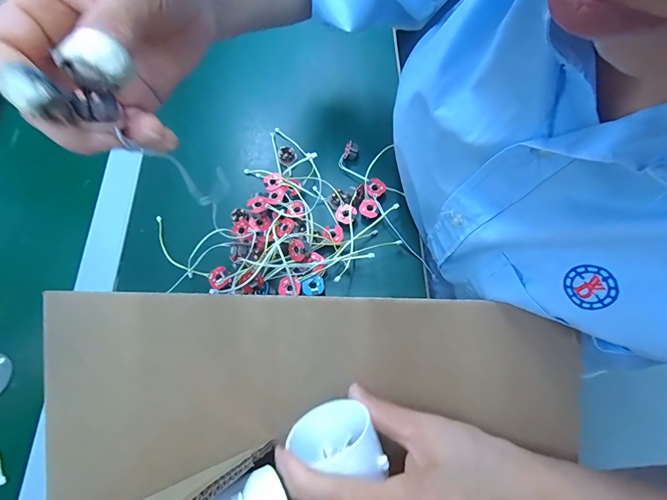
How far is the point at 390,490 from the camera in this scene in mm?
169

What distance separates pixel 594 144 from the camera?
0.139m

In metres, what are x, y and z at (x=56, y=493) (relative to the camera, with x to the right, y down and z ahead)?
(-0.200, 0.177, 0.252)

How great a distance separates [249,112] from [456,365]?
1.091 feet

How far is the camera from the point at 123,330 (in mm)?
246

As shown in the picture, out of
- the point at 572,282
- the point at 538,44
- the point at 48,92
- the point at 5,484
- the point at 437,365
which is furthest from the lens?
the point at 5,484

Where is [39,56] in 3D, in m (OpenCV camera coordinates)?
(-0.117, -0.077, 0.138)

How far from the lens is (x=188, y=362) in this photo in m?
0.238

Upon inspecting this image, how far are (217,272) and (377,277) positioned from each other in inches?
5.86

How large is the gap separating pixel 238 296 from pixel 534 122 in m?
0.201

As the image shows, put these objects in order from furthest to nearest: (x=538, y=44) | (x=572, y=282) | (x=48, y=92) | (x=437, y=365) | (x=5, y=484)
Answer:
(x=5, y=484) > (x=437, y=365) > (x=572, y=282) > (x=538, y=44) > (x=48, y=92)

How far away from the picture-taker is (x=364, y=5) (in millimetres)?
257

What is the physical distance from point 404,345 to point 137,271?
275 mm

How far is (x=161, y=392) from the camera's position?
0.236m

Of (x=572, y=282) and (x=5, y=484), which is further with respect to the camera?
(x=5, y=484)

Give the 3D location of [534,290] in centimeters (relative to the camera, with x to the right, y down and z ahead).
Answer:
(11.8, 2.4, 20.4)

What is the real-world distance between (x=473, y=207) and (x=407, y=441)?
0.469 feet

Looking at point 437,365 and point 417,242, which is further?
point 417,242

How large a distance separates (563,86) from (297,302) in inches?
7.32

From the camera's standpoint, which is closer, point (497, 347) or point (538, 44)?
point (538, 44)

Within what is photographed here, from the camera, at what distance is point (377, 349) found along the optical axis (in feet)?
0.768

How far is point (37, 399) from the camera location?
1.058 ft

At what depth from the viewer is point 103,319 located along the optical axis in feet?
0.810
